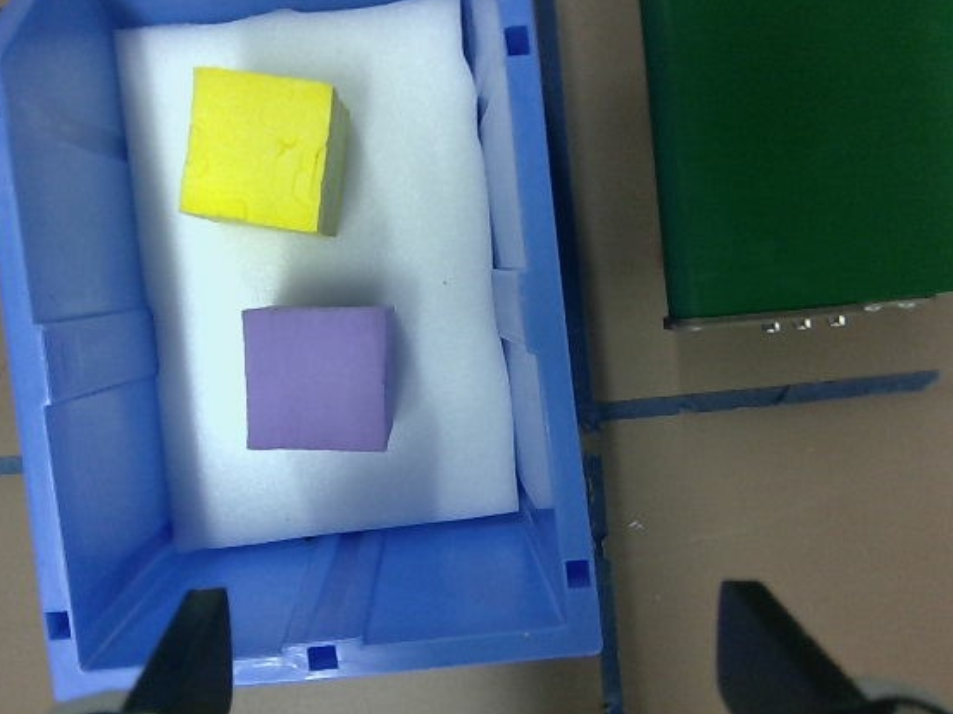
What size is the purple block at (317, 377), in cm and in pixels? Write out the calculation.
Physical size ≈ 5.9 cm
Endpoints: (317, 307), (317, 449)
Size in the image = 449 - 307 = 142 px
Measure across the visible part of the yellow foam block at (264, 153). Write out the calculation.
Physical size ≈ 6.1 cm
Endpoints: (257, 223), (274, 75)
Size in the image = √((274 - 257)² + (223 - 75)²) = 149 px
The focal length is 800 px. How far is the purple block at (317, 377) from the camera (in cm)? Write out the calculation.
Distance = focal length × physical size / size in the image = 800 × 5.9 / 142 = 33.2 cm
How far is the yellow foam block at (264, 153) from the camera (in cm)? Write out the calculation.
Distance = focal length × physical size / size in the image = 800 × 6.1 / 149 = 32.8 cm
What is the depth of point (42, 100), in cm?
31.6
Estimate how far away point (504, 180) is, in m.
0.322
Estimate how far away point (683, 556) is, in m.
0.423
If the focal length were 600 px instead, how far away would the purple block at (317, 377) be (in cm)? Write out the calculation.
Distance = focal length × physical size / size in the image = 600 × 5.9 / 142 = 24.9 cm
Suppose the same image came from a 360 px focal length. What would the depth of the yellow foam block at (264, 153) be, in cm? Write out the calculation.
Distance = focal length × physical size / size in the image = 360 × 6.1 / 149 = 14.7 cm
